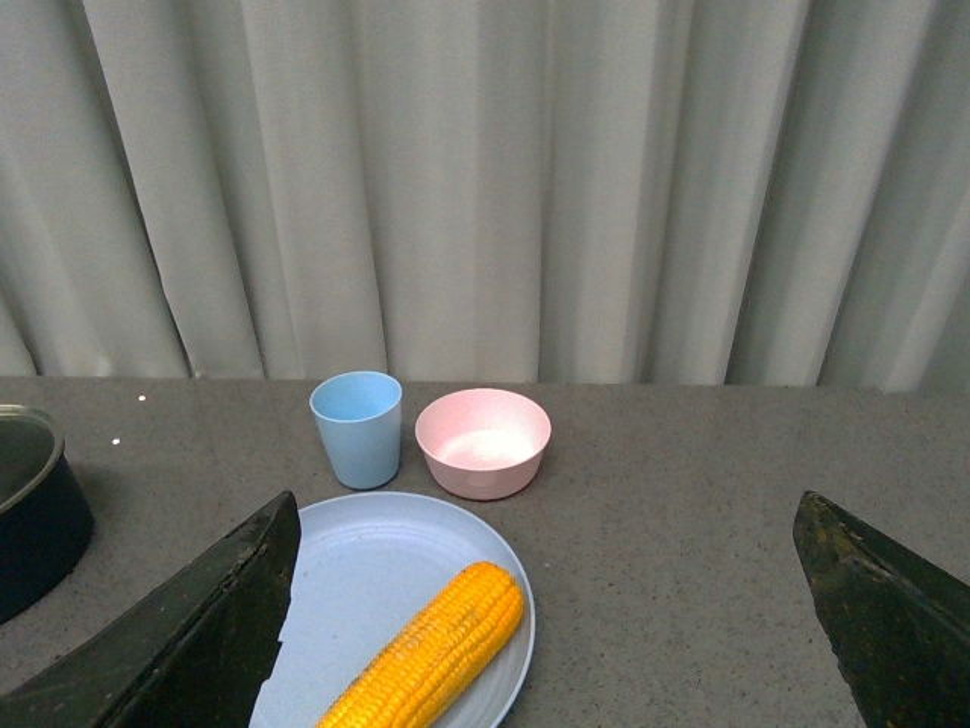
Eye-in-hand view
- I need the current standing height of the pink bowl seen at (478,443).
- 41 millimetres
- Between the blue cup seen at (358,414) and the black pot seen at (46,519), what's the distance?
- 244 millimetres
